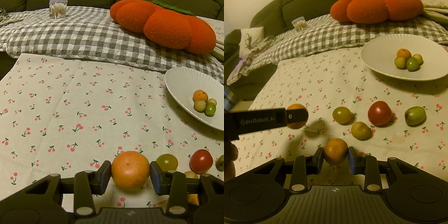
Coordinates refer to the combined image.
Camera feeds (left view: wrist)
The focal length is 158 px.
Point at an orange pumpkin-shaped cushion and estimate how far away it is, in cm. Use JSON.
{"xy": [164, 27], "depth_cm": 33.2}
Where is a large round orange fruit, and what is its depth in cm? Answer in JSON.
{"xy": [130, 170], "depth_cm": 13.8}
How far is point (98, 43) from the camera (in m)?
0.36
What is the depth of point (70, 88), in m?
0.30
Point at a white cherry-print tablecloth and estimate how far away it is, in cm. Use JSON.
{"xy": [69, 112], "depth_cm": 25.8}
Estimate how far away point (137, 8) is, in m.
0.34
